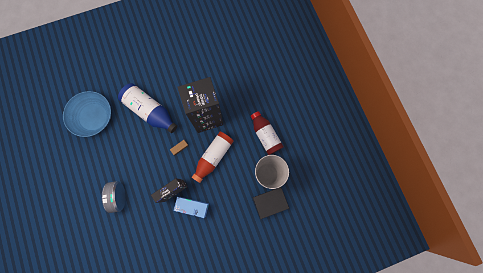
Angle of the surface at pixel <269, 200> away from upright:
90 degrees
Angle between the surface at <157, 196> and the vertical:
89 degrees
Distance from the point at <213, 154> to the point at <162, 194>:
17.9 centimetres
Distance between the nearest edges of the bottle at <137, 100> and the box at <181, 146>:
3.6 centimetres
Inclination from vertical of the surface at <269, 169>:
90 degrees
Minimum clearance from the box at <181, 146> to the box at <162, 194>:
7.8 centimetres
